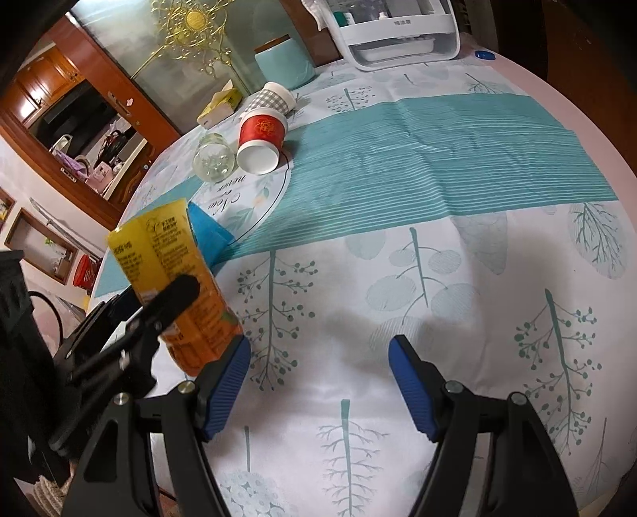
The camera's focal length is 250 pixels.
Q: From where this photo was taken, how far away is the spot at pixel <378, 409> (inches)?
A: 5.4 inches
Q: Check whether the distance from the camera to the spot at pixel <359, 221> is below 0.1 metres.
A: nope
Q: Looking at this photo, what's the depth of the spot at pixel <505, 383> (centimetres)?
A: 10.9 centimetres
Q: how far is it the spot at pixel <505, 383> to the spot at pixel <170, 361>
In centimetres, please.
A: 30.5 centimetres
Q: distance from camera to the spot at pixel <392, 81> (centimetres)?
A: 30.6 centimetres
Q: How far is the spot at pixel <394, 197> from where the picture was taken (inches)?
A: 7.9 inches
